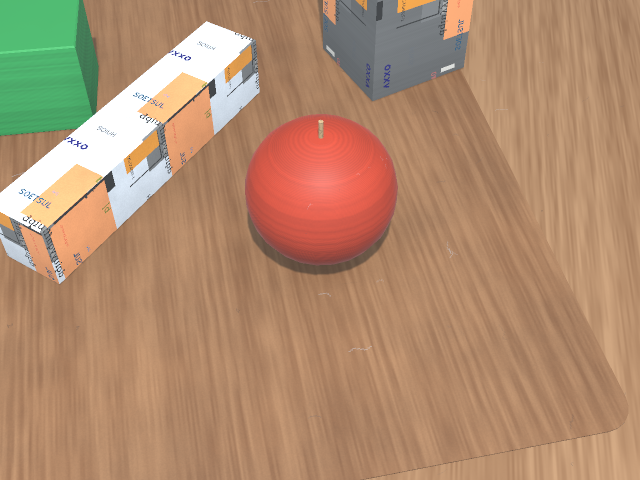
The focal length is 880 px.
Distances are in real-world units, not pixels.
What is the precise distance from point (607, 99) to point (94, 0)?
372mm

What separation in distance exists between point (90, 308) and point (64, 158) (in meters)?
0.083

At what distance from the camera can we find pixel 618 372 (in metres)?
0.435

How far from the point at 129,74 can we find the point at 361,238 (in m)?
0.238

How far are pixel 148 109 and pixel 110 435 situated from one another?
189 mm

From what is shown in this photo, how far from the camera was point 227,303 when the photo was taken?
46.4cm

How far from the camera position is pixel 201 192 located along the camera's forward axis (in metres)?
0.519

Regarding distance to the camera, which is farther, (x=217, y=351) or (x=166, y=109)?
(x=166, y=109)

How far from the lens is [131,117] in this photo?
1.637 ft

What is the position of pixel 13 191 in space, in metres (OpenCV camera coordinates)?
(-0.160, -0.025, 0.460)

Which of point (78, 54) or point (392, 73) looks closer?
point (78, 54)

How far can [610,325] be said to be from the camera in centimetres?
45.4

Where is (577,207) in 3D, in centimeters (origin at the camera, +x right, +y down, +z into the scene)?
(14.9, -1.9, 51.0)

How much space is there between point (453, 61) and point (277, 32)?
12.8 cm

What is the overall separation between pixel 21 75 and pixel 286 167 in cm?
19.2

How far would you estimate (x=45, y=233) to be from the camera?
44.5cm

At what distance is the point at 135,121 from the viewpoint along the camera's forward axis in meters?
0.497

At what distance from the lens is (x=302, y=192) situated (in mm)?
429

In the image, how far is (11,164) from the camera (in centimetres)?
53.5

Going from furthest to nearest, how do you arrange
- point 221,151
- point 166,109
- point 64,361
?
point 221,151
point 166,109
point 64,361

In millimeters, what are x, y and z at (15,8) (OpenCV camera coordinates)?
(-185, -141, 536)

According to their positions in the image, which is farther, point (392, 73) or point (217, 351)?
point (392, 73)

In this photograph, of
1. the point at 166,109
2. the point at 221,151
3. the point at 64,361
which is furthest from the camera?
the point at 221,151
